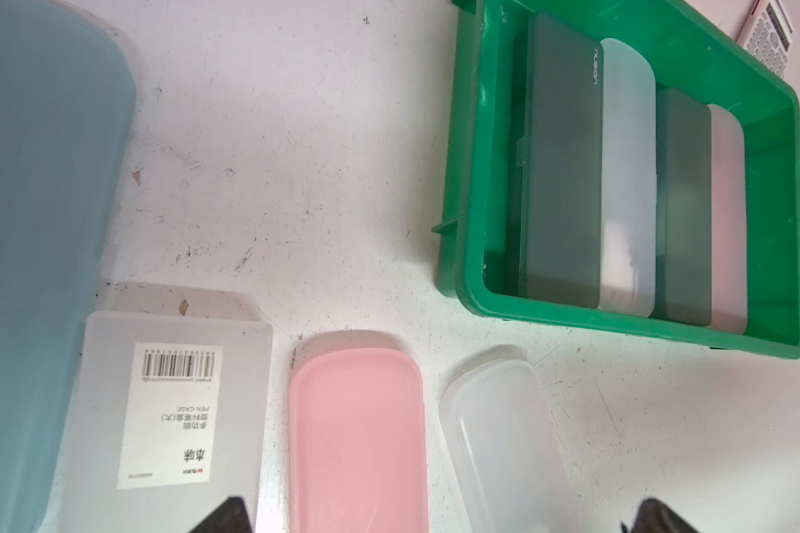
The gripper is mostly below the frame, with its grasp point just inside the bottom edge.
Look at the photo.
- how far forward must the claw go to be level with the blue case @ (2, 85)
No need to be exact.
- ~11 cm
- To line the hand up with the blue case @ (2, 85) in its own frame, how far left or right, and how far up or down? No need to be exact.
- left 17 cm; up 9 cm
